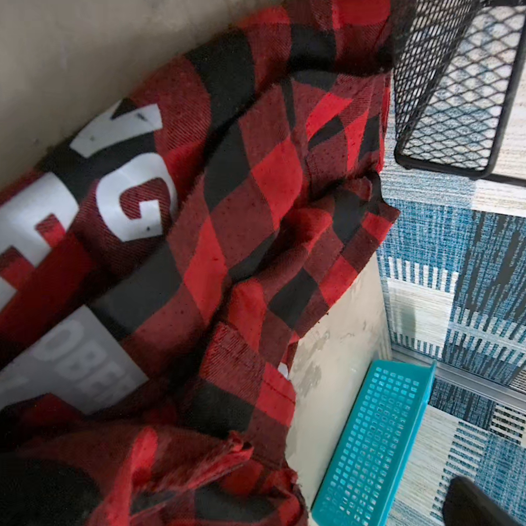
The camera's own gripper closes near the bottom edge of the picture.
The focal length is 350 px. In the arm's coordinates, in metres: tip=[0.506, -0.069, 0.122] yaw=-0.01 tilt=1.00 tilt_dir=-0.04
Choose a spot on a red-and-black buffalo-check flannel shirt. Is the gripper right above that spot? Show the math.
Red-and-black buffalo-check flannel shirt: pixel (57, 313)
Going straight down, the gripper lands at: (95, 386)
Error right in the picture ≈ -0.001 m
Error up in the picture ≈ 0.028 m
Picture right, in the arm's axes = (cos(yaw), sin(yaw)) = (cos(-0.01), sin(-0.01)) = (1.000, -0.010)
Picture up, in the arm's axes = (-sin(yaw), cos(yaw)) = (0.010, 1.000)
Move = error right × picture right + error up × picture up = -0.001 × (1.000, -0.010) + 0.028 × (0.010, 1.000) = (-0.001, 0.028) m
Goal = tip + move = (0.506, -0.069) + (-0.001, 0.028) = (0.505, -0.041) m
Length of the move = √((-0.001)² + 0.028²) = 0.028 m
Lined up (within 0.02 m)? 0.028 ≥ 0.02, so no
